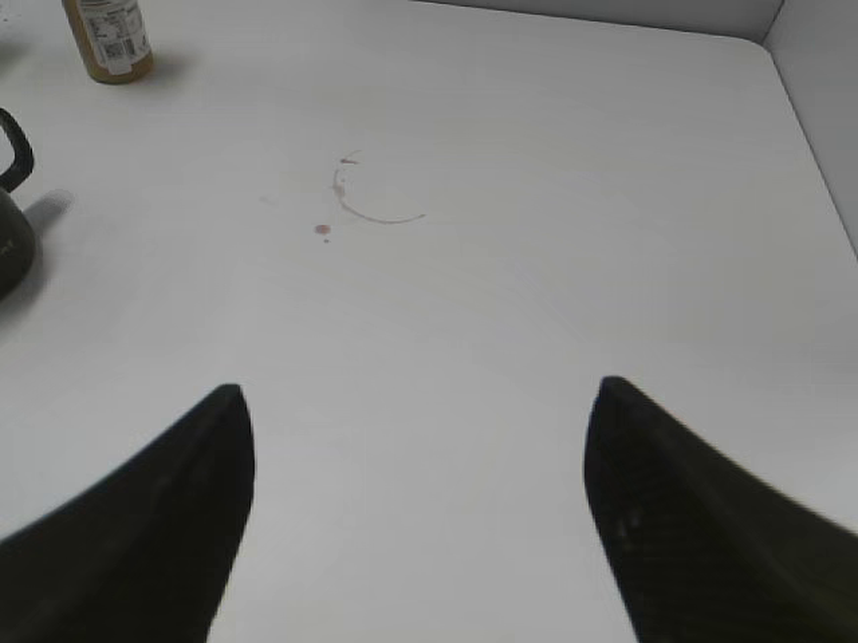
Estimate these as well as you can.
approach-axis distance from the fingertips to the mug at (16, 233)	26.6 cm
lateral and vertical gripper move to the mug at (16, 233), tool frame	Left by 22.8 cm; down by 5.0 cm
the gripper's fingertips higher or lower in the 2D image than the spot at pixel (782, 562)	Higher
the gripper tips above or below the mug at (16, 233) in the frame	Below
